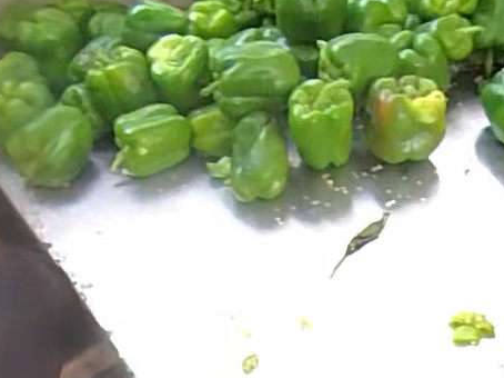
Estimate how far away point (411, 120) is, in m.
0.756
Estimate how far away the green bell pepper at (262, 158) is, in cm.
77.8
